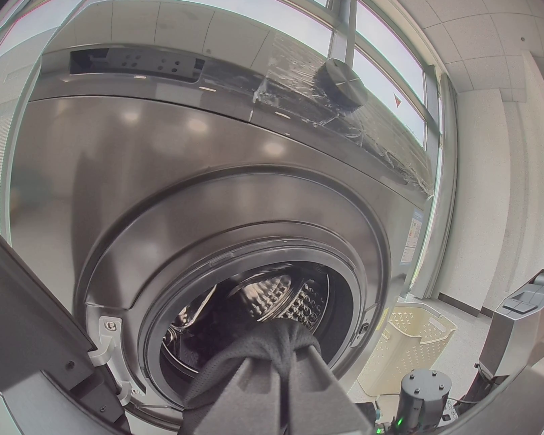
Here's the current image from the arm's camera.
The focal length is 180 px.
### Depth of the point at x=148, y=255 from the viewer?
From the viewpoint of this photo, the point at x=148, y=255 is 12 cm away.

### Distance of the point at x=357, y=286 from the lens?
The point at x=357, y=286 has a depth from the camera of 23 cm.

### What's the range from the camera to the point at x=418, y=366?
The picture puts the point at x=418, y=366 at a depth of 41 cm.

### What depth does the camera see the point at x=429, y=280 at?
The picture puts the point at x=429, y=280 at a depth of 140 cm.

